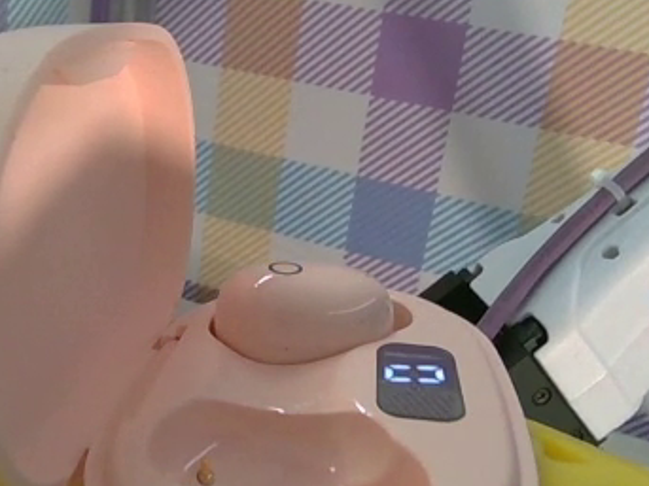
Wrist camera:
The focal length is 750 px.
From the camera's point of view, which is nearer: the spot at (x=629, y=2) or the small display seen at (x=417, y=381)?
The small display seen at (x=417, y=381)
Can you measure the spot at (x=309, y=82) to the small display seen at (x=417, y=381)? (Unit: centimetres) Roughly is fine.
Approx. 74 centimetres
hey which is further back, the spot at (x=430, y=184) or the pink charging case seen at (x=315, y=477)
The spot at (x=430, y=184)
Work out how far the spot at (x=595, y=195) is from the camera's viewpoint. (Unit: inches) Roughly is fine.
Approx. 10 inches
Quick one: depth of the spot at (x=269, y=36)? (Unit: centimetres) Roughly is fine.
Approx. 80 centimetres
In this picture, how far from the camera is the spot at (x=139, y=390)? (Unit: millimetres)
Approx. 77 millimetres
